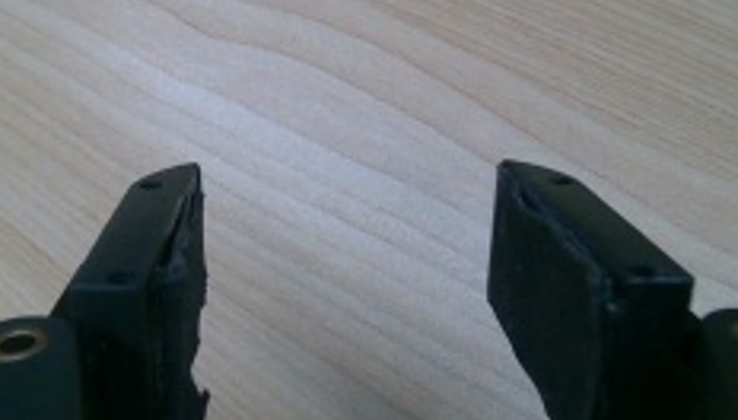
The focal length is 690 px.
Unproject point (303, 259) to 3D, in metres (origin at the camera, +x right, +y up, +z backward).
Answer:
(-0.015, -0.011, -0.153)

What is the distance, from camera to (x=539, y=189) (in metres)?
0.09

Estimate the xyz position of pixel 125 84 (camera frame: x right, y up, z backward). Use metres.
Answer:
(-0.063, 0.032, -0.171)

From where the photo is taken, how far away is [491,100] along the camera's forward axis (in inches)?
6.81

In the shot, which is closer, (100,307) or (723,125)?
(100,307)

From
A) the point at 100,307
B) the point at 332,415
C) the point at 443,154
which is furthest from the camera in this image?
the point at 443,154

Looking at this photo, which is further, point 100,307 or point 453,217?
point 453,217

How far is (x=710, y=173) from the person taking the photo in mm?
167

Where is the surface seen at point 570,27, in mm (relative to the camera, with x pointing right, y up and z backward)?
(52, 48, -184)

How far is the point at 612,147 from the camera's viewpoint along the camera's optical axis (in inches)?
6.64

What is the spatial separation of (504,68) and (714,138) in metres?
0.05

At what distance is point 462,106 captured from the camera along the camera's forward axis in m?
0.17

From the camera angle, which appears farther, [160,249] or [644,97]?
[644,97]

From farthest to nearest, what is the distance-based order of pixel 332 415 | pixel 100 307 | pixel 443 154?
pixel 443 154, pixel 332 415, pixel 100 307

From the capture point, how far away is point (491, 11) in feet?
0.61

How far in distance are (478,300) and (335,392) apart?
0.118 ft

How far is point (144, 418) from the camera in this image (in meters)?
0.07

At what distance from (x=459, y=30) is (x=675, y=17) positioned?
5.6 centimetres

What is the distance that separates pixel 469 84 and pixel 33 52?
0.12 meters

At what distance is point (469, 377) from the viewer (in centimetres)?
14.4

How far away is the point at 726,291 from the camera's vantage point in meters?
0.15

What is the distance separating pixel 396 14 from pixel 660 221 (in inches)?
3.23
